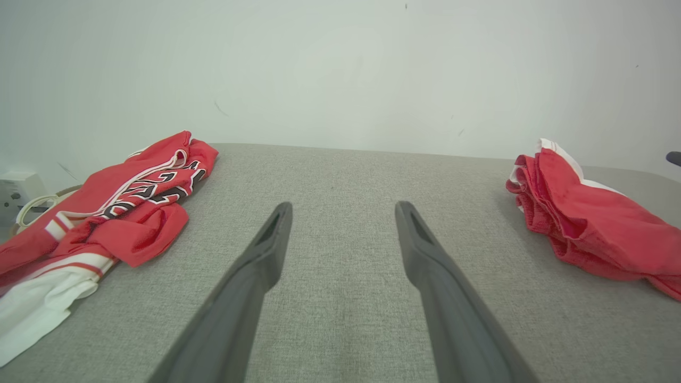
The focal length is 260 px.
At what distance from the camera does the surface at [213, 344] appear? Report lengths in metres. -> 0.06 metres
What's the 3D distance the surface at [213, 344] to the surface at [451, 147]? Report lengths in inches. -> 26 inches
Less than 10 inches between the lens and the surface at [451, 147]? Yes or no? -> no
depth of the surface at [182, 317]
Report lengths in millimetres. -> 176 millimetres
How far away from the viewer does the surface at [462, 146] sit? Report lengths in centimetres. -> 62 centimetres
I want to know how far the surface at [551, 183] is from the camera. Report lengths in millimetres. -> 250 millimetres
